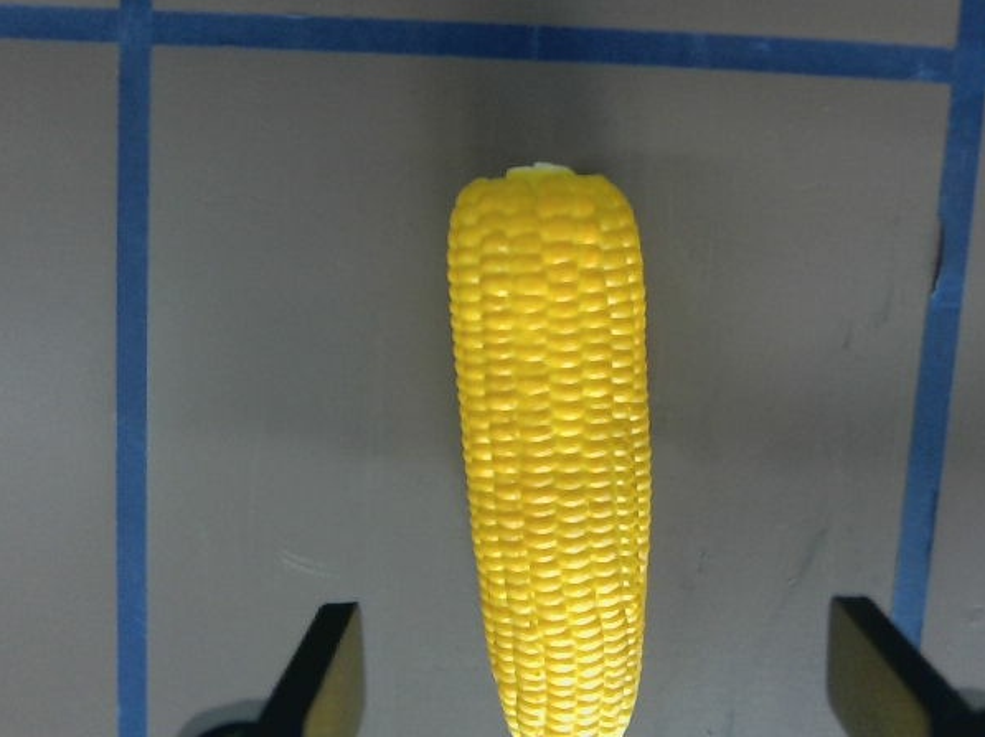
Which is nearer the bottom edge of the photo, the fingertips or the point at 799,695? The point at 799,695.
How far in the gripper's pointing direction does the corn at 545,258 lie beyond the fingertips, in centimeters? 2.4
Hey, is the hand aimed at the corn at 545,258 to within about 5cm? No.
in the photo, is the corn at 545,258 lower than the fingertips No.
